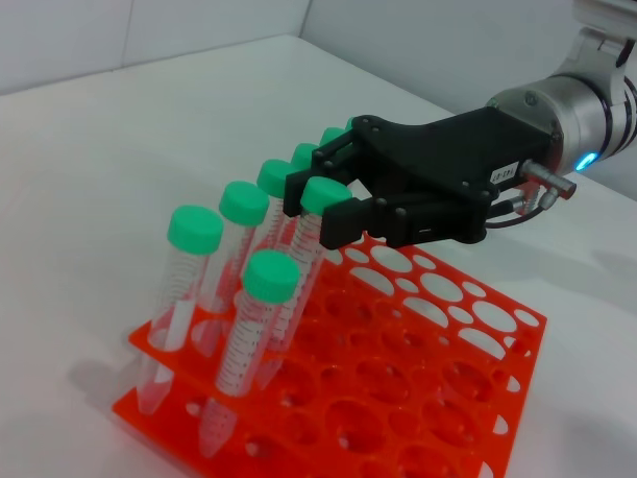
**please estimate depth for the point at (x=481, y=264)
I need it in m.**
0.558 m

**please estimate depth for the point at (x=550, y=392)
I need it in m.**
0.440 m

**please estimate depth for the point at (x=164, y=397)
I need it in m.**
0.290 m

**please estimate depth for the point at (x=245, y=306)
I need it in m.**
0.246 m

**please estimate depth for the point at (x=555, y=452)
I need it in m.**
0.391 m

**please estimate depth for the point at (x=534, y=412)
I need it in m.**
0.415 m

